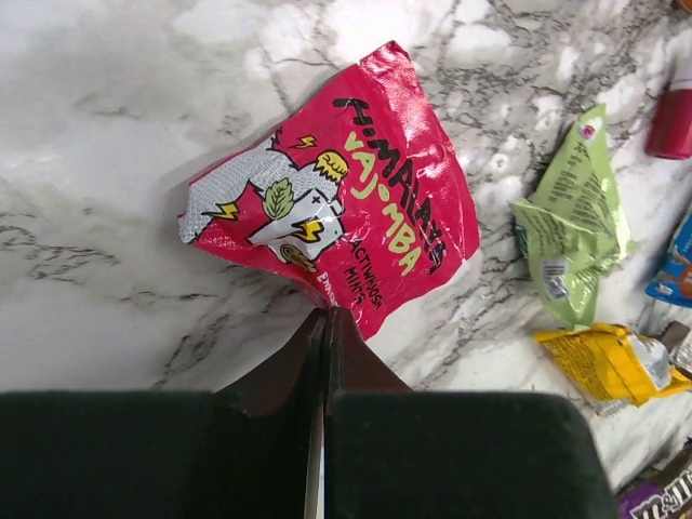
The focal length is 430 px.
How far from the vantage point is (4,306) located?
117 millimetres

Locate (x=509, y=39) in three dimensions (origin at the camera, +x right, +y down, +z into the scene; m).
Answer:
(0.067, -0.094, 0.176)

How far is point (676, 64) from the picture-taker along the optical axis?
0.230 meters

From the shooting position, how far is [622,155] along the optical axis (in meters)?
0.230

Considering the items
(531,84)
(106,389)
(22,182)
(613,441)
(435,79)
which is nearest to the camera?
(22,182)

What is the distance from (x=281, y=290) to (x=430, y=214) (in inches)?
2.48

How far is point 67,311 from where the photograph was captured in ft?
0.409

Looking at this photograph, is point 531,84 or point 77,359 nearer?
point 77,359

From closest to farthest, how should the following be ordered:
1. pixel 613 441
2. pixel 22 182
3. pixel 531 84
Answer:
pixel 22 182 < pixel 531 84 < pixel 613 441

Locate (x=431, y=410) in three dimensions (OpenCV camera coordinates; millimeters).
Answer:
(6, 11, 32)

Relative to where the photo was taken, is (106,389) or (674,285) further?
(674,285)

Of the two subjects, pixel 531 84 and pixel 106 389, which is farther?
pixel 531 84

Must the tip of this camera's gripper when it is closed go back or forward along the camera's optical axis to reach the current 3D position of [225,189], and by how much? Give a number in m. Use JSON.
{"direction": "back", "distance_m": 0.026}

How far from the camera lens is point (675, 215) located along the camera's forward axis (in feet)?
0.889

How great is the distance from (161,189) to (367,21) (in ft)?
0.295

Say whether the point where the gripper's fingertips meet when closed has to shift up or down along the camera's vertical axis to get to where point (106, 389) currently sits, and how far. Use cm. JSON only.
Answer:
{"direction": "down", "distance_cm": 2.2}

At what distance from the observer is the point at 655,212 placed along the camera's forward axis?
0.850 ft

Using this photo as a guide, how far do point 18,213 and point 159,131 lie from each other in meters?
0.043

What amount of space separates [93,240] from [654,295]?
0.295 meters

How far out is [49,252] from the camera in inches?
4.68

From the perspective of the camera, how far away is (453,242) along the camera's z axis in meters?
0.171

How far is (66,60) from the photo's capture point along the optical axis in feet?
0.362

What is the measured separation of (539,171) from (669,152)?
87 millimetres

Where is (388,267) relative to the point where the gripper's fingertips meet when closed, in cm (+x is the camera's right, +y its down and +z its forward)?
(2.1, -1.8, 0.3)

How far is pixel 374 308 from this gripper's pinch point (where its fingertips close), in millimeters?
18

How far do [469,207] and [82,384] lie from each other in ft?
0.497

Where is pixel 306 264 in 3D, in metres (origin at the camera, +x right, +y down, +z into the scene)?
(-0.014, 0.000, 0.134)
